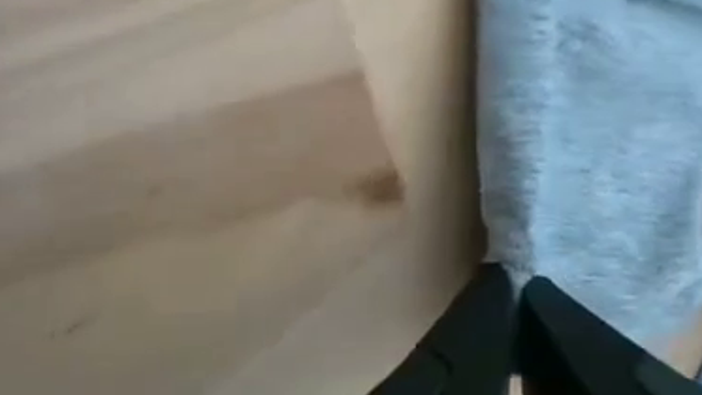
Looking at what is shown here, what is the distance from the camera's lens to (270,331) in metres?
0.09

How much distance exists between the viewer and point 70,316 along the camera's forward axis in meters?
0.07

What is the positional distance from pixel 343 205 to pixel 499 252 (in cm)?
3.7

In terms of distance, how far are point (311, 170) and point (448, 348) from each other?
3.5 cm

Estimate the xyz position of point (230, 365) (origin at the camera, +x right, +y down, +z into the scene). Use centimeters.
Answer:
(-1.7, 2.4, 9.0)

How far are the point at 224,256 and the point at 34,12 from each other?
0.04 m

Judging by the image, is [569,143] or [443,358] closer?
[443,358]

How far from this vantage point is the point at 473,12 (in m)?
0.11

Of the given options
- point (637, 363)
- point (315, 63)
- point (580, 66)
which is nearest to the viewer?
point (637, 363)

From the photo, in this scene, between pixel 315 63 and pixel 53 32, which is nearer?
pixel 53 32

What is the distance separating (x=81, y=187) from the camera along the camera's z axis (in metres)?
0.07

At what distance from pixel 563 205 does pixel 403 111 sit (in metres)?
0.05

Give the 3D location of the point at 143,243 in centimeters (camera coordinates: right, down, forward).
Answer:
(-2.5, 0.6, 7.9)

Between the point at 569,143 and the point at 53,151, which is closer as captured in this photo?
the point at 53,151

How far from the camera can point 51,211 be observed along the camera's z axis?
7.2cm

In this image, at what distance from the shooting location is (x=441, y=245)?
11.4cm

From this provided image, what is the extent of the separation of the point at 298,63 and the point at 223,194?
0.02m

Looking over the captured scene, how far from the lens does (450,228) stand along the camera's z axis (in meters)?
0.12

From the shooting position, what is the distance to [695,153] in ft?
0.56

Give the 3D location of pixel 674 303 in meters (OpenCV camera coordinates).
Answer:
(0.101, 0.033, 0.177)

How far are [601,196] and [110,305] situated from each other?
0.363ft

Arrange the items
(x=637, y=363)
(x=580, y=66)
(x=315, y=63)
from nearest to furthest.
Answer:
(x=637, y=363) < (x=315, y=63) < (x=580, y=66)

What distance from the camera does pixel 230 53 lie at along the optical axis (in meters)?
0.08
